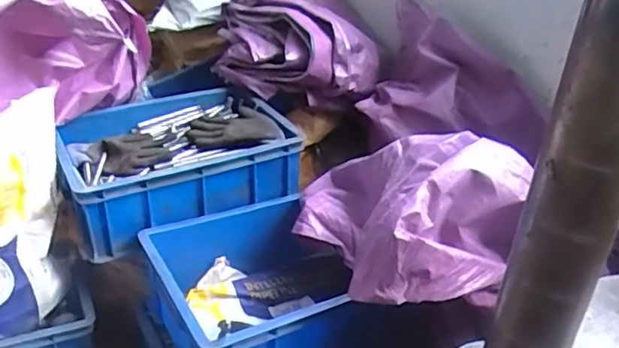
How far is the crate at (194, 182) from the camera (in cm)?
111.8
